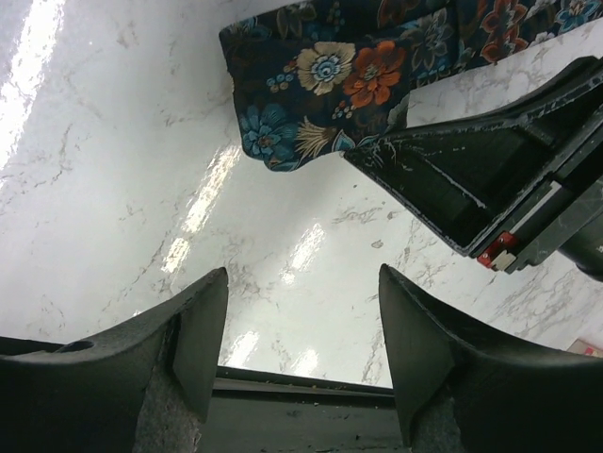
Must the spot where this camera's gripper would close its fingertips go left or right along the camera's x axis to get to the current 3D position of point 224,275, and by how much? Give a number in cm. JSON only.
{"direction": "left", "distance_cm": 3.0}

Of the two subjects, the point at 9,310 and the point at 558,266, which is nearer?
the point at 9,310

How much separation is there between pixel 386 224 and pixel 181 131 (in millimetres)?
163

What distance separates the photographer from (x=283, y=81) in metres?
0.15

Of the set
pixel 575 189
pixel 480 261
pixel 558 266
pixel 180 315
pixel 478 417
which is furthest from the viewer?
pixel 558 266

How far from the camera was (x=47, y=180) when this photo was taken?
0.584 ft

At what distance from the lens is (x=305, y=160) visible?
17.1 centimetres

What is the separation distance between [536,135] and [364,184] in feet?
0.39

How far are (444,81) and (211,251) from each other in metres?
0.19

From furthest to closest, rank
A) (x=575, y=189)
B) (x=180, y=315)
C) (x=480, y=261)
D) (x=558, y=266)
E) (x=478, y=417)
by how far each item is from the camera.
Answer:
(x=558, y=266) > (x=480, y=261) > (x=575, y=189) > (x=180, y=315) > (x=478, y=417)

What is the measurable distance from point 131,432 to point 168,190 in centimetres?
15.3

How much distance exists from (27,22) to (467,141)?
0.19 m

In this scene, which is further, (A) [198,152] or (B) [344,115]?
(A) [198,152]

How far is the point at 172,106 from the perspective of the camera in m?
0.18

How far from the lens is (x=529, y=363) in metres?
0.05

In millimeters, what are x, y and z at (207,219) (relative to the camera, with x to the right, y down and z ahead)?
(-60, -5, 222)

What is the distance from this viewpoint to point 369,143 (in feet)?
0.62

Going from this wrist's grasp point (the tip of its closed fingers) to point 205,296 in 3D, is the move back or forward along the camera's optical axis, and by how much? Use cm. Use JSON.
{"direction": "back", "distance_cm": 3.6}

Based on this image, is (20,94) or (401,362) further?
(20,94)

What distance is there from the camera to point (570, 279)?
0.46m

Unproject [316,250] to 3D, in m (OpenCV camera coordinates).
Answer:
(0.007, 0.016, 0.268)

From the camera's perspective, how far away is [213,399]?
0.30 m

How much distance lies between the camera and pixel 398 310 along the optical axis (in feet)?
0.38

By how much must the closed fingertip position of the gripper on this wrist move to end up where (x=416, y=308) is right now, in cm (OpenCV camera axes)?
(3.1, 0.3, -5.1)

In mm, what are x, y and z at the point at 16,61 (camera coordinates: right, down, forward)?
(-121, -69, 153)

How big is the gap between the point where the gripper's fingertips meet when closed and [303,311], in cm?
15.1

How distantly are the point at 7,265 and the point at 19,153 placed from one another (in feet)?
0.20
